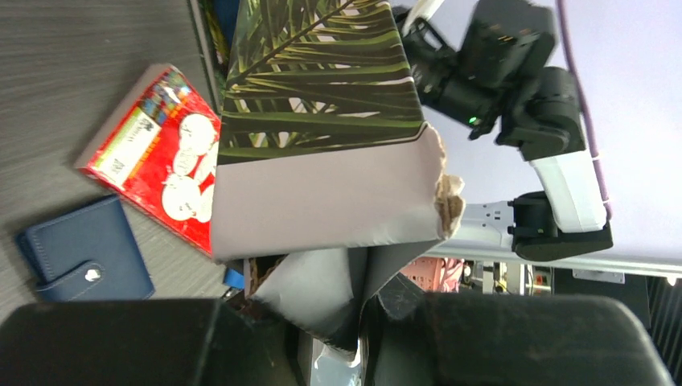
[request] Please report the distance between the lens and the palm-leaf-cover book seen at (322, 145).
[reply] About 7.7cm
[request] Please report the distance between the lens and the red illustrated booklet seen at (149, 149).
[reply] About 32.6cm
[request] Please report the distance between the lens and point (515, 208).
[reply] About 53.3cm
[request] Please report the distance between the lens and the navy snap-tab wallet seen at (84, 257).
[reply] About 27.6cm
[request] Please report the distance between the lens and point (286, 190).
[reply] About 7.4cm
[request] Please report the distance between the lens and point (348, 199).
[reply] About 7.1cm
